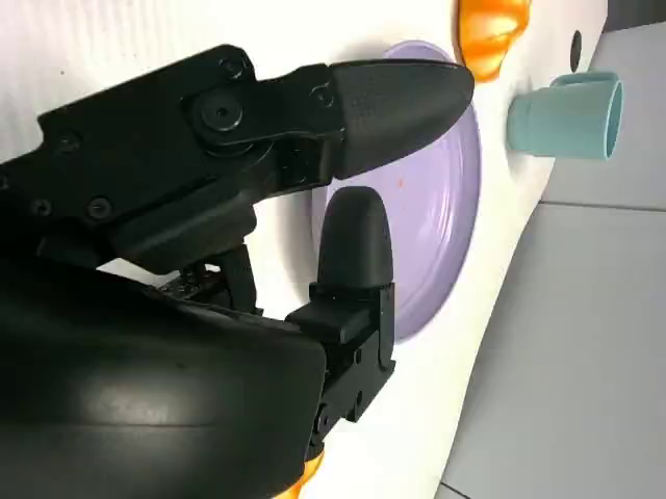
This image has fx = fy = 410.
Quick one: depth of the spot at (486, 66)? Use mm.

318 millimeters

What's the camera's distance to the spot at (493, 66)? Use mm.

320 millimeters

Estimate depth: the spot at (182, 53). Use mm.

161 millimeters

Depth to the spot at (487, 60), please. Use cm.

31.4 centimeters

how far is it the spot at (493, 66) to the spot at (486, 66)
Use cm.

0.7 centimeters

